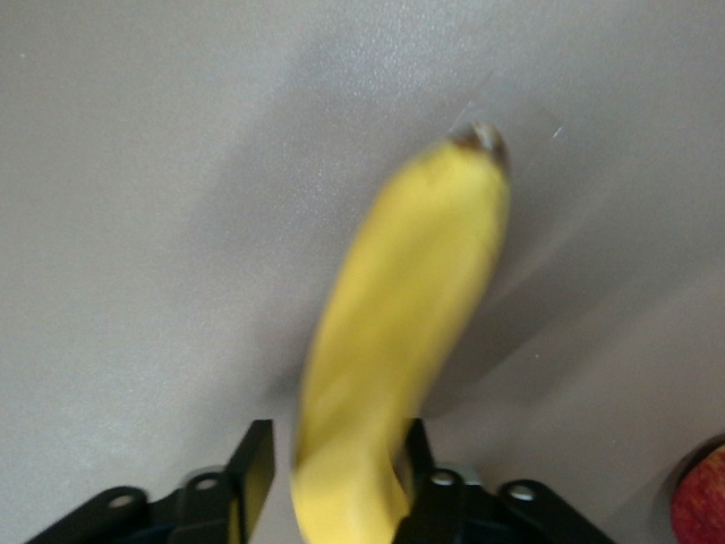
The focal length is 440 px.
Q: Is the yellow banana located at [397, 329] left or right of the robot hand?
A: right
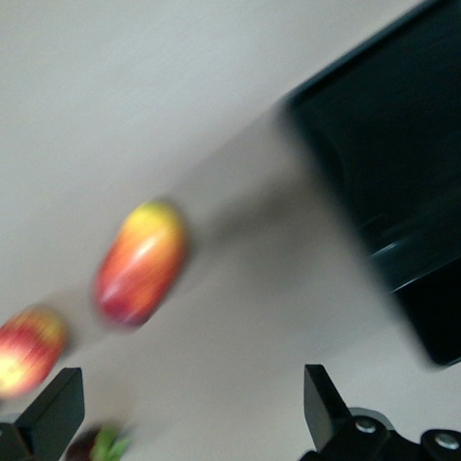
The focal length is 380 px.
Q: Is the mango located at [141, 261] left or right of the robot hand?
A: left
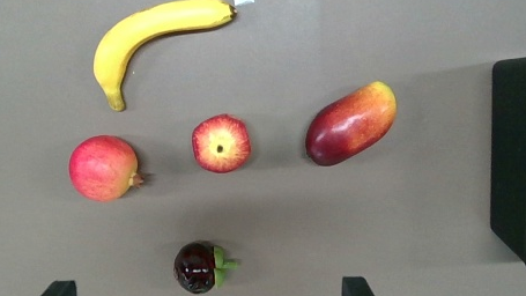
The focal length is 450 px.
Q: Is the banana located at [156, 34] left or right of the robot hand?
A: left
